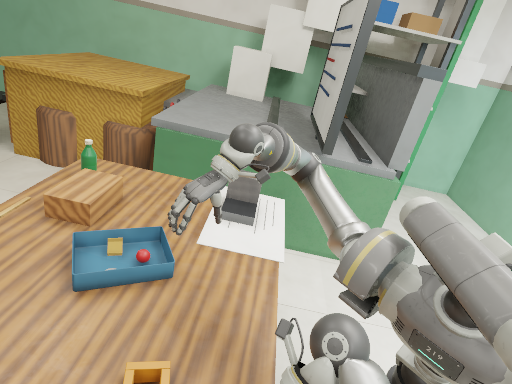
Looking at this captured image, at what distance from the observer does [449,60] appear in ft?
10.777

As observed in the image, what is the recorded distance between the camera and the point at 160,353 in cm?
86.0

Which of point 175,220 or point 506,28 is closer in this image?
point 175,220

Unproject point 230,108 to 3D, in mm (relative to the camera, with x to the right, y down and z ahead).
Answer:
(-250, -820, 3224)

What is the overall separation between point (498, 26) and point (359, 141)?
8.608ft

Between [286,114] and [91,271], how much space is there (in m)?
2.830

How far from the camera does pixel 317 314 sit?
2140 millimetres

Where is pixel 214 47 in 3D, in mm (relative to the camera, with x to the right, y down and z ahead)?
(-547, -1904, 4327)

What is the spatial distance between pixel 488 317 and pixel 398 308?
0.216m

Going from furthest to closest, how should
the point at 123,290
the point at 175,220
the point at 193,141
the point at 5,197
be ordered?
the point at 5,197, the point at 193,141, the point at 123,290, the point at 175,220

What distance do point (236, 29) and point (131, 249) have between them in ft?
12.456

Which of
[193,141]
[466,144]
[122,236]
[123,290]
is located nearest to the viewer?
[123,290]

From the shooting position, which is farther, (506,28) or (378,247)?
(506,28)

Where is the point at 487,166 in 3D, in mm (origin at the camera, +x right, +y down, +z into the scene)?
(2927, -322, 4153)

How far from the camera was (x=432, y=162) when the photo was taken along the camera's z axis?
4717 mm

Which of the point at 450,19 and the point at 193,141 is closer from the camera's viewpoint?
the point at 193,141

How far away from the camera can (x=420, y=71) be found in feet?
7.198

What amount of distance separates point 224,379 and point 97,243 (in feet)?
2.168

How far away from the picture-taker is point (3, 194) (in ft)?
8.570

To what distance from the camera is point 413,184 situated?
487.8 centimetres

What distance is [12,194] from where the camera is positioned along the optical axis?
8.652ft

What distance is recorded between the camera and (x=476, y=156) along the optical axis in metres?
4.408

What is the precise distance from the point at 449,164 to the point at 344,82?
347.1 cm
